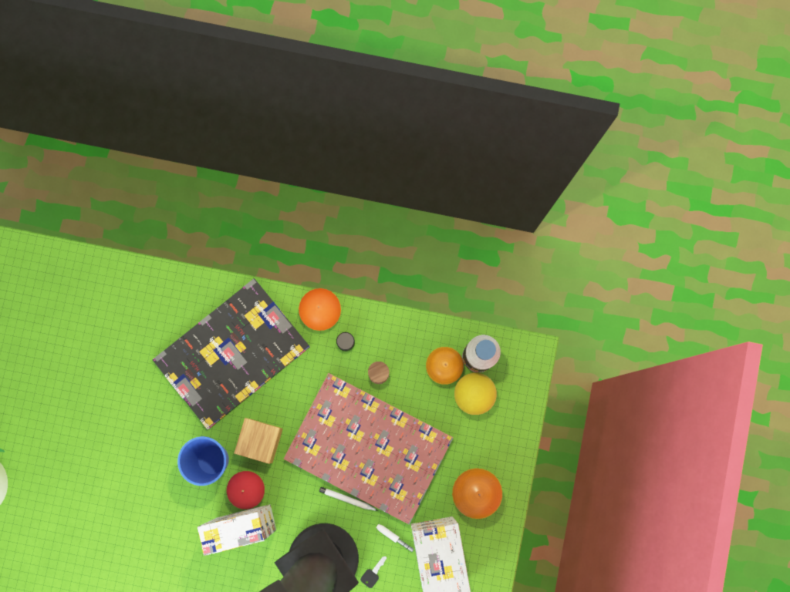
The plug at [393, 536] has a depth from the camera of 6.1 feet.
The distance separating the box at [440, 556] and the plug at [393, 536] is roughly 0.5 feet.
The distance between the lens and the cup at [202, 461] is 6.2 feet.
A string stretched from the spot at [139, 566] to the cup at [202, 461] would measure 0.6 feet.
